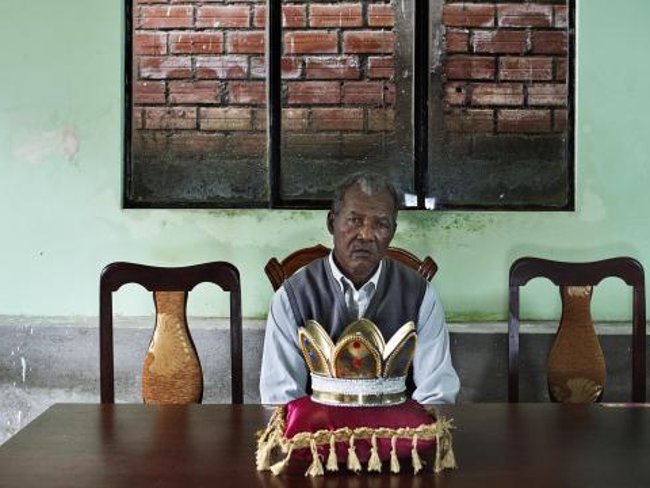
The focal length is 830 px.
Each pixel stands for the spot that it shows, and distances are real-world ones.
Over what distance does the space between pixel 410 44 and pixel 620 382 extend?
1.41m

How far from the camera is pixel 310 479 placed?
57.0 inches

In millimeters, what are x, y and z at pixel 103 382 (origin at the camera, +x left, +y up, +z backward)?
(606, -380, -2292)

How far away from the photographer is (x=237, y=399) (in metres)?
2.30

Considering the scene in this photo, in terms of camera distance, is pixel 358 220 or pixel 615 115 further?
pixel 615 115

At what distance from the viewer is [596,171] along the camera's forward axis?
293cm

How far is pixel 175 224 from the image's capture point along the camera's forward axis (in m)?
3.02

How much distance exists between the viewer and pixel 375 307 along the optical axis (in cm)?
220

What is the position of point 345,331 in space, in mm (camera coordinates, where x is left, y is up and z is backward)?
(-39, -162, -1539)

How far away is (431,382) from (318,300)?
376 millimetres

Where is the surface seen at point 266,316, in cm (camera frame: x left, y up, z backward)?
(21, -26, -301)

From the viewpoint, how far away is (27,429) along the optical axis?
179 cm

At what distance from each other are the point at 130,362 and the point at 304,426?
1579 mm

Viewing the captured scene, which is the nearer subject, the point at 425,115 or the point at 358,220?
the point at 358,220

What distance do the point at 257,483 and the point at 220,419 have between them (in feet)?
1.47

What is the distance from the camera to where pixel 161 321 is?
2.33 metres

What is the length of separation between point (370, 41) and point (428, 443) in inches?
72.4

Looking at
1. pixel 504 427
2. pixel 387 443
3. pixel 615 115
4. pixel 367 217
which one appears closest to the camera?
pixel 387 443

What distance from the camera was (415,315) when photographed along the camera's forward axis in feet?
7.32

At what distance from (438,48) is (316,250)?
3.04 ft

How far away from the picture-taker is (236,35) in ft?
9.93

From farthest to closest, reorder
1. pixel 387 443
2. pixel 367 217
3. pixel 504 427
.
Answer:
pixel 367 217 → pixel 504 427 → pixel 387 443
